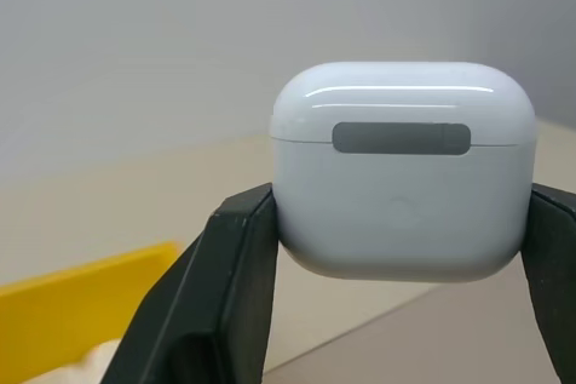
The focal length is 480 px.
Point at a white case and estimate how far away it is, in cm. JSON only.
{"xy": [405, 158], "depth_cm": 8.5}
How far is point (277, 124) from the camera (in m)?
0.088
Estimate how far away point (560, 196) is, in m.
0.088
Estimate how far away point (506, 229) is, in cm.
8.7
